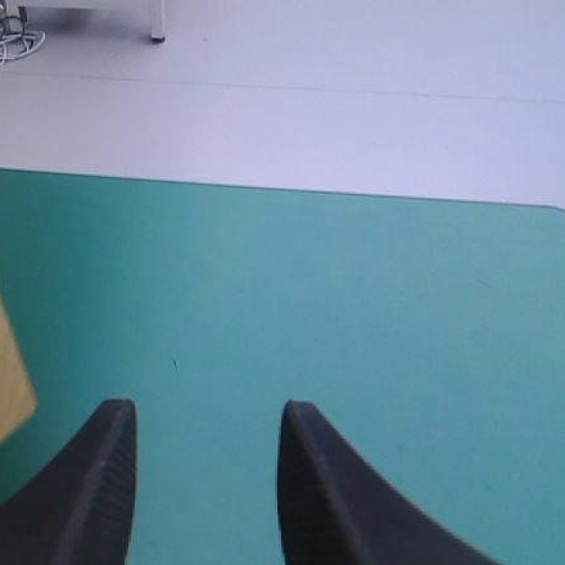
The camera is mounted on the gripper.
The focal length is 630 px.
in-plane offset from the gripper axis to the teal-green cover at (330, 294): right: 10 cm; down: 12 cm
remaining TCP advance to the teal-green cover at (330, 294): 37 cm
